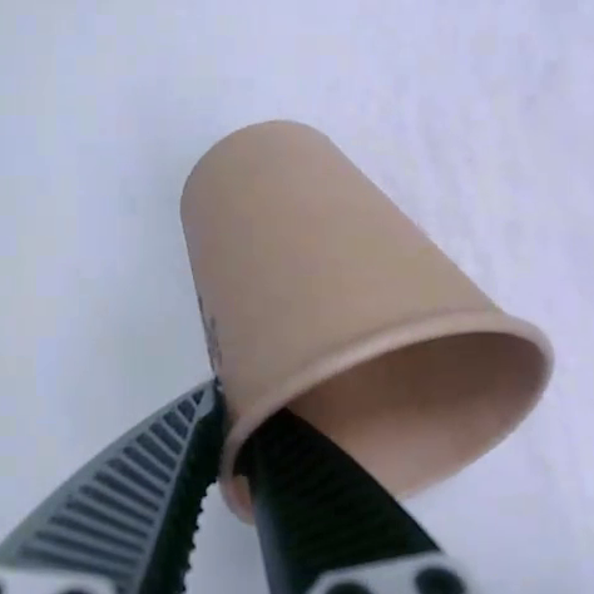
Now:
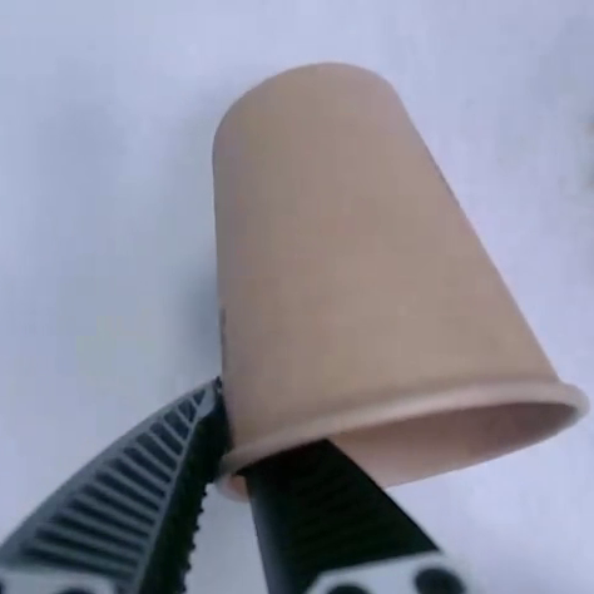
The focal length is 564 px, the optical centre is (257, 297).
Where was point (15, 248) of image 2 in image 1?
[59, 325]
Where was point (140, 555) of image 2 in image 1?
on the gripper
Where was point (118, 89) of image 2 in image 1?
[118, 149]
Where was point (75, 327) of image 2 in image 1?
[126, 393]
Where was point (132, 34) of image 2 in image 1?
[120, 92]
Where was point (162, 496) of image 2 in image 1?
on the gripper
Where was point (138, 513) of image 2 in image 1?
on the gripper
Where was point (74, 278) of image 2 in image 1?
[115, 344]
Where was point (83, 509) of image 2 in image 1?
on the gripper
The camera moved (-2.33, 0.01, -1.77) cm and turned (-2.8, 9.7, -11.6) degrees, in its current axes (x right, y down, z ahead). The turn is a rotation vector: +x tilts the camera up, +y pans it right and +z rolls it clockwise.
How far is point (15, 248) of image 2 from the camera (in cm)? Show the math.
Match in image 1: (59, 325)
Lens distortion: small
Without the rotation = (59, 325) rotated by (2.8, -9.7, 11.6) degrees = (-55, 245)
Parallax in x = -55 - 15 = -70 px
Pixels from centre = -55 - 257 = -312 px
Depth = (focal length * move right - pixels from centre * move ahead) / parallax = (564 * (-2.33) - (-312) * (-1.77)) / (-70) = (-1314.12 - 552.24) / (-70) = -1866.36 / (-70) = 26.7 cm
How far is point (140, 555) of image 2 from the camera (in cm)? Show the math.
Match in image 1: it moves with the camera, so can't triangulate
Depth by eye ~ 8.3 cm
